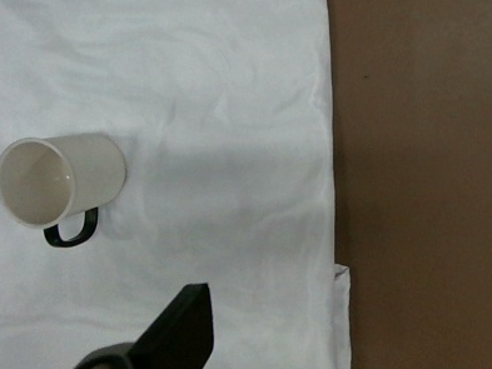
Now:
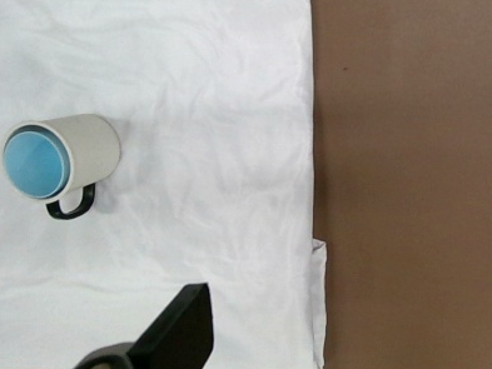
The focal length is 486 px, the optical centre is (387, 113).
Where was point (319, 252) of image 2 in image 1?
[342, 278]
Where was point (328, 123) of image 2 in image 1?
[349, 135]
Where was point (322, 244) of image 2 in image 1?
[345, 269]
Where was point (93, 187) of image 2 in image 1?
[96, 211]
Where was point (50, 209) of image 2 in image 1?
[48, 236]
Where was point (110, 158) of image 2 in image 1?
[115, 179]
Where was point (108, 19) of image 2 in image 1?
[114, 32]
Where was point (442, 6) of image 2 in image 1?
[468, 7]
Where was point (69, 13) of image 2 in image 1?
[73, 26]
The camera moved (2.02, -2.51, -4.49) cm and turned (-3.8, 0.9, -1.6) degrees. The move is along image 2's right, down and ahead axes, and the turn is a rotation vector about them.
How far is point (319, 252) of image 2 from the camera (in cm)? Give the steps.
Same point in image 1: (342, 278)
Lens distortion: small
With the camera's turn undone = (342, 278) rotated by (3.8, -0.9, 1.6) degrees = (331, 242)
Disparity in x = 331 - 319 = 12 px
Pixels from centre = 331 - 387 = -56 px
Depth = (focal length * move right - pixels from centre * move ahead) / disparity = (486 * 2.02 - (-56) * (-4.49)) / 12 = (981.72 - 251.44) / 12 = 730.28 / 12 = 60.9 cm
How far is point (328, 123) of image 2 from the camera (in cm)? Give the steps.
Same point in image 1: (349, 135)
Lens distortion: small
With the camera's turn undone = (349, 135) rotated by (3.8, -0.9, 1.6) degrees = (341, 102)
Disparity in y = 102 - 123 = -21 px
Pixels from centre = 102 - 113 = -11 px
Depth = (focal length * move down - pixels from centre * move ahead) / disparity = (486 * (-2.51) - (-11) * (-4.49)) / (-21) = (-1219.86 - 49.39) / (-21) = -1269.25 / (-21) = 60.4 cm
